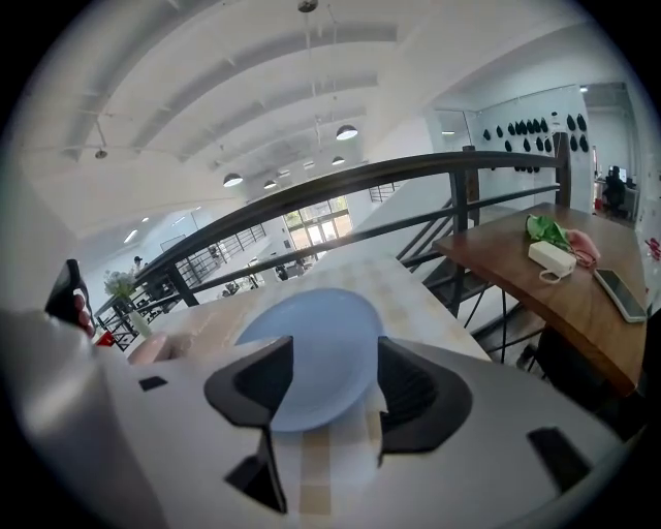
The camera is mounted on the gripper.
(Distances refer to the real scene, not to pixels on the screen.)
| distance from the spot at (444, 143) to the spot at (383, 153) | 2.3 m |
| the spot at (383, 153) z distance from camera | 4.4 m |
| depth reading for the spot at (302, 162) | 5.6 m |
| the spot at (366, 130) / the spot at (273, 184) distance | 4.1 m |
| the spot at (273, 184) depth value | 5.7 m |
